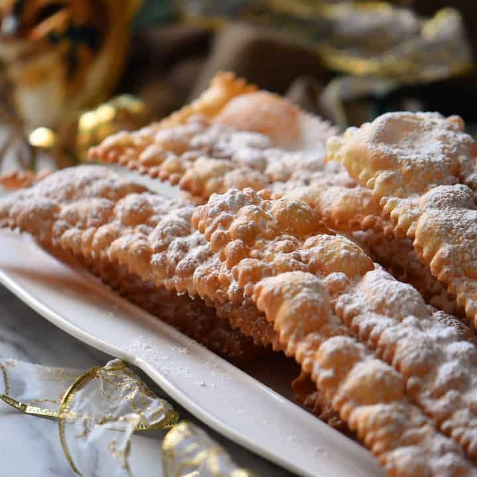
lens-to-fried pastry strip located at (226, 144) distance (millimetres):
376
